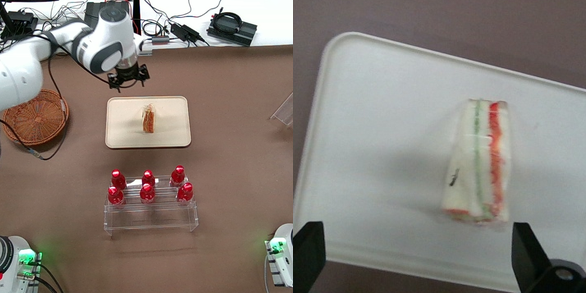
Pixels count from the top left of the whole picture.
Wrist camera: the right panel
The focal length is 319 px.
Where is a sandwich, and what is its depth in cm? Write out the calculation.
Pixel: (479, 162)
Endpoints: (474, 221), (480, 99)
Size in the image = sqrt((480 - 474)^2 + (221 - 99)^2) = 122 px
Actual size: about 14.1 cm
Depth = focal length * actual size / size in the image = 319 * 14.1 / 122 = 36.9 cm
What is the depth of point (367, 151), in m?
0.37
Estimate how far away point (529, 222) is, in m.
0.40
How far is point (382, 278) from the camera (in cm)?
39.0
